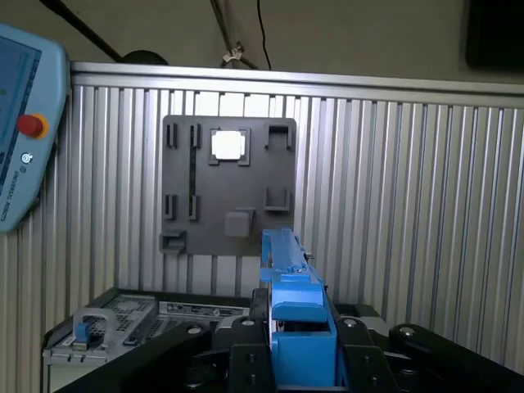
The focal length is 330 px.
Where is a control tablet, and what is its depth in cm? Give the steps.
Location: (16, 164)
Edges: (35, 35), (35, 202)
Span in pixels = 202 - 35 = 167 px
Actual span ≈ 24.5 cm
Distance from the camera = focal length * actual span / span in pixels = 330 * 24.5 / 167 = 48.4 cm
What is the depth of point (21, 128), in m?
0.46
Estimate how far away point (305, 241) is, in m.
0.52
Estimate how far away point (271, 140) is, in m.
0.50
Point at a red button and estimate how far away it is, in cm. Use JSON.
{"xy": [30, 124], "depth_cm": 45.6}
